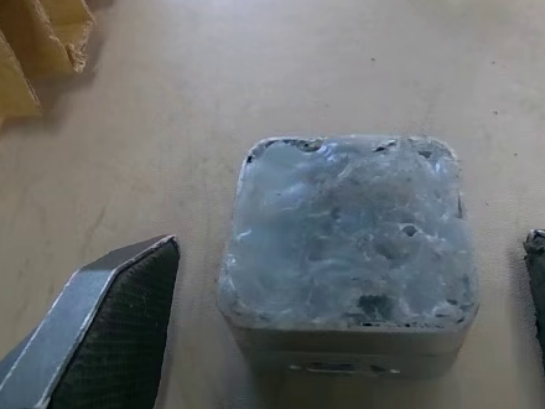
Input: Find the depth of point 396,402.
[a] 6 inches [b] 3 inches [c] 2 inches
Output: b
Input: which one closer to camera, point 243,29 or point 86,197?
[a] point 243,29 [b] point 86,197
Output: b
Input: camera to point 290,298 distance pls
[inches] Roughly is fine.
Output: 3 inches
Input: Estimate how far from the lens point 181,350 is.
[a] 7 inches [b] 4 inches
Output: b
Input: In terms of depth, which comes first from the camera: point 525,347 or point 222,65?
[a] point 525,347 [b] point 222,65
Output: a
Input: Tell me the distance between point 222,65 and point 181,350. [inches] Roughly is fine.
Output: 4 inches
